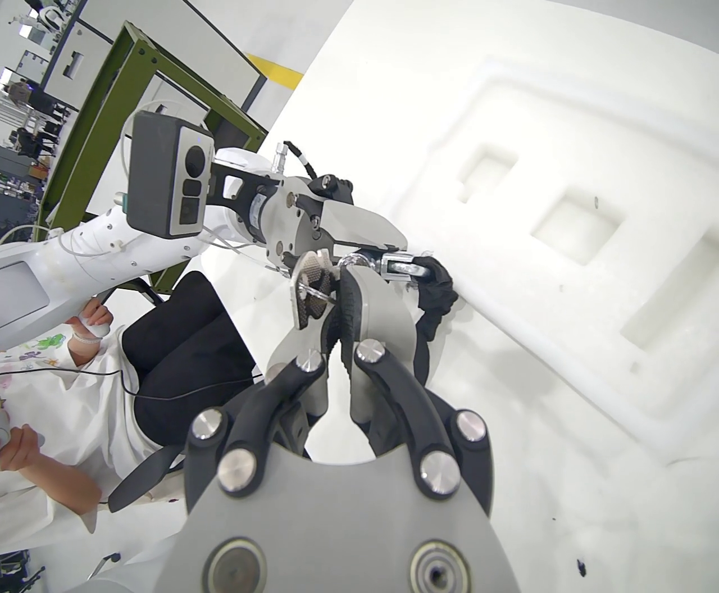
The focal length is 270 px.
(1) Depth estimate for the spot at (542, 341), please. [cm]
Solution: I'd say 21 centimeters.
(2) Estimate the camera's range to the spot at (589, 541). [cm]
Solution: It's 19 centimeters away.
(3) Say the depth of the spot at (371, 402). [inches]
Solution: Maybe 3 inches.
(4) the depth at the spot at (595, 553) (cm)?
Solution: 19 centimeters.
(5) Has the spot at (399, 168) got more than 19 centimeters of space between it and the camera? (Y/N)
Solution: Y.
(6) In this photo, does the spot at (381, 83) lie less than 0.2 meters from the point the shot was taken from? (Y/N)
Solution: N.
